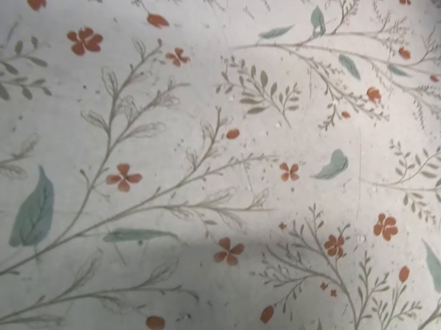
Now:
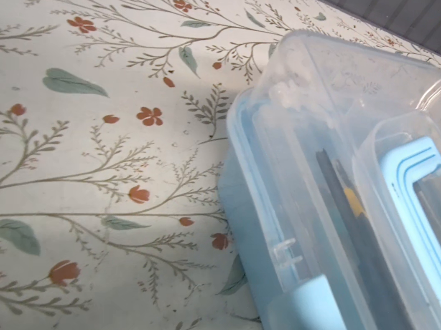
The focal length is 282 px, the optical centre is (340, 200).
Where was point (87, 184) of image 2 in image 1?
[376, 40]
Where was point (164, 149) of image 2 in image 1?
[414, 23]
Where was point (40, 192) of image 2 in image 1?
[354, 41]
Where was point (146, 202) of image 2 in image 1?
[409, 59]
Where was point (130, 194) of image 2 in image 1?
[399, 52]
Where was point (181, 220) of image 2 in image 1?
[431, 77]
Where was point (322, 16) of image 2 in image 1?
out of view
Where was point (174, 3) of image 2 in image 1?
out of view
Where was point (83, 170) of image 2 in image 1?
[372, 30]
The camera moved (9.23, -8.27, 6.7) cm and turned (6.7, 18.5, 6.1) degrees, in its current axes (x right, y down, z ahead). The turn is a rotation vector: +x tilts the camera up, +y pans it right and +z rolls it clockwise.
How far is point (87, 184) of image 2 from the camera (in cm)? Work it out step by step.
Same point in image 1: (376, 40)
Lens distortion: small, but non-square pixels can throw off triangulation
Depth ~ 16.7 cm
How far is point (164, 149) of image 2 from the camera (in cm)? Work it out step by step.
Same point in image 1: (414, 23)
Lens distortion: small, but non-square pixels can throw off triangulation
Depth ~ 20.1 cm
